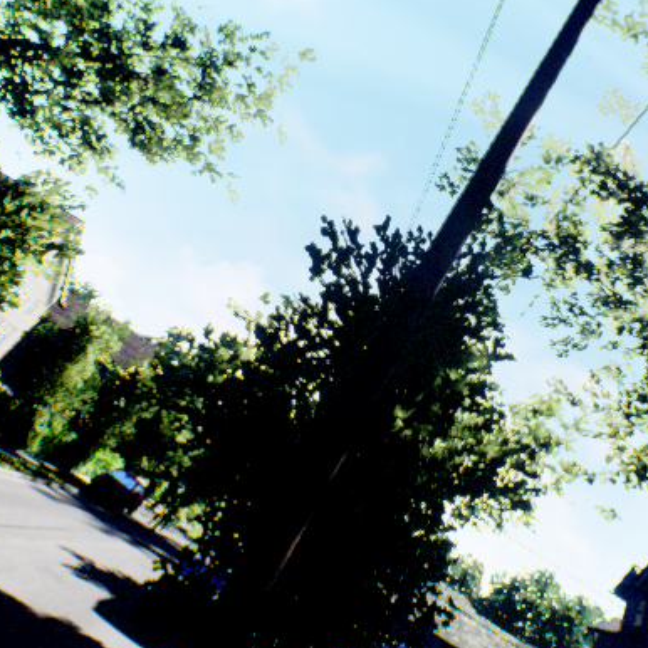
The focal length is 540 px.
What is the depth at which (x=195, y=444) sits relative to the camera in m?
5.97

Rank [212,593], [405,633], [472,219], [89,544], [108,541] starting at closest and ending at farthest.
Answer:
[472,219] < [212,593] < [89,544] < [108,541] < [405,633]

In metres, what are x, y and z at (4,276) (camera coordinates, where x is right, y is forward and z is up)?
(-7.81, 14.27, 1.36)

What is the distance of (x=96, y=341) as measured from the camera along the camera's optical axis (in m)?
22.1

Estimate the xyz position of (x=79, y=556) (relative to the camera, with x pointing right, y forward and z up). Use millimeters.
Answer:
(-6228, 15830, -5884)

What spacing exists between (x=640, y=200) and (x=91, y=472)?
35.8 m

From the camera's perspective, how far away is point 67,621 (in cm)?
1072

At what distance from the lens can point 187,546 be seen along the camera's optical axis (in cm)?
564

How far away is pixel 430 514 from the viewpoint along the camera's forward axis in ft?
17.4

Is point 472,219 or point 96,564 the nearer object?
point 472,219

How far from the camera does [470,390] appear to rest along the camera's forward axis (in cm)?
636

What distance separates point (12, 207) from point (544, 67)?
1475 cm

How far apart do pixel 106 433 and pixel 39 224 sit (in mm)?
15291

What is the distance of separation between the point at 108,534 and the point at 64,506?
1.92 meters

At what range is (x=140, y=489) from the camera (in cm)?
3185

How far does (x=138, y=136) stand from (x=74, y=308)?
50674 millimetres

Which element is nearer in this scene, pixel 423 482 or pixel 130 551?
pixel 423 482

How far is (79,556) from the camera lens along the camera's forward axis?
15.8 m

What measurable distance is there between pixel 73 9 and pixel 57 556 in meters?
22.4

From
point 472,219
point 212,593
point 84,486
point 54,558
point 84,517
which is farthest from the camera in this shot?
point 84,486

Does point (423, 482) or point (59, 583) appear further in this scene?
point (59, 583)

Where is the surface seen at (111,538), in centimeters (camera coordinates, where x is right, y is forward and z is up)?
(-740, 2147, -741)

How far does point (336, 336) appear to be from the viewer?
18.5 feet
